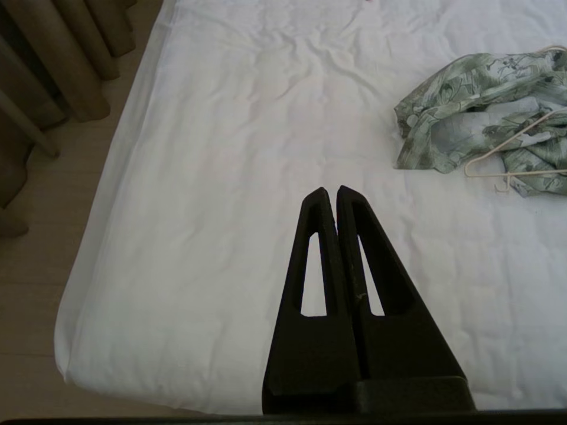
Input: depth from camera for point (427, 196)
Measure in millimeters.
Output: 562 millimeters
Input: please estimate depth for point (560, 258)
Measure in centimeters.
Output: 50.4 centimeters
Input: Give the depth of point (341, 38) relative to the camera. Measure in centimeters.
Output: 75.4 centimeters
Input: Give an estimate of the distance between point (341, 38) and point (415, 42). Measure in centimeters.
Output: 14.7 centimeters
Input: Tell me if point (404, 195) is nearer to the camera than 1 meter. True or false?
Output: true
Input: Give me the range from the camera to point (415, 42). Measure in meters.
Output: 0.742 meters
